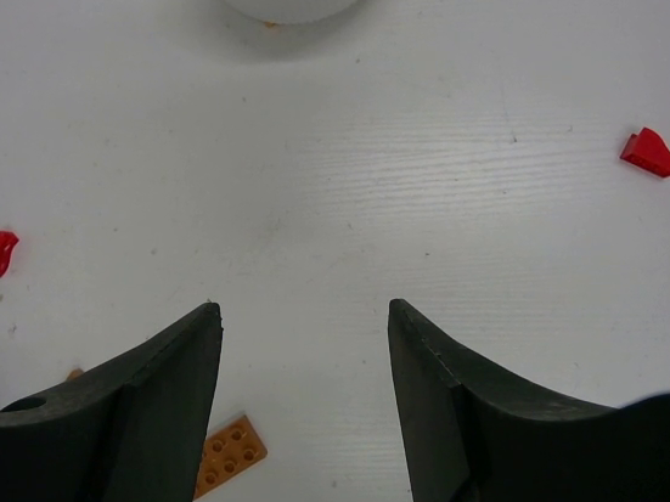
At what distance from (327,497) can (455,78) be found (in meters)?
0.31

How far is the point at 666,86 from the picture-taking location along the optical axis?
329mm

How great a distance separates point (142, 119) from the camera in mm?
357

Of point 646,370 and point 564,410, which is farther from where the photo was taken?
point 646,370

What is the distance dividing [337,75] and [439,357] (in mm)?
292

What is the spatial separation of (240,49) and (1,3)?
203 millimetres

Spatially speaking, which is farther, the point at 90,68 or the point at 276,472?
the point at 90,68

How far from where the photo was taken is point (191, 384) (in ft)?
0.38

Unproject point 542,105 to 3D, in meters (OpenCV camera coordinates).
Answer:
(0.144, -0.101, 0.334)

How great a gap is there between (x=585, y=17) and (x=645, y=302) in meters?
0.20

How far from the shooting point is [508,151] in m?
0.33

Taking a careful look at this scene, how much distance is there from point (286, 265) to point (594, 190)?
21.7 centimetres

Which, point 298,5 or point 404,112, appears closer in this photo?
point 298,5

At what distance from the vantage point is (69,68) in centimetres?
36.4

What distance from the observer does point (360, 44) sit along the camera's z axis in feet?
1.14

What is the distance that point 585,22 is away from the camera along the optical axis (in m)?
0.34

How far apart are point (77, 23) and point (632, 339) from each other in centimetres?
46.6

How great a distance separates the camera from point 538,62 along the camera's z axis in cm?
33.6

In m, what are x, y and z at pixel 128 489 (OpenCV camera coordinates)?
(-0.034, 0.039, 0.077)

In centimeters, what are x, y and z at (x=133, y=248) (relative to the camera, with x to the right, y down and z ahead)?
(-15.0, -0.2, 35.2)

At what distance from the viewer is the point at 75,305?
0.35 m

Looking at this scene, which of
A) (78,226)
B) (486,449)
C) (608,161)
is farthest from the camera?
(78,226)

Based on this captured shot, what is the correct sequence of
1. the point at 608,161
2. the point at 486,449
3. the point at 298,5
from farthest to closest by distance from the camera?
the point at 608,161, the point at 298,5, the point at 486,449
